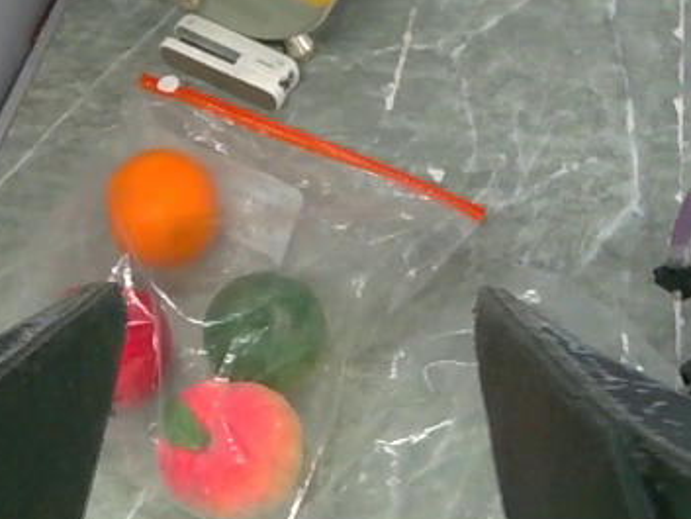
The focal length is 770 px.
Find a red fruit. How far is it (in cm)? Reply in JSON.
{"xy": [233, 437], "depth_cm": 41.6}
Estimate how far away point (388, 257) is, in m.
0.540
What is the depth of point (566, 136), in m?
0.588
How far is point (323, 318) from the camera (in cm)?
49.6
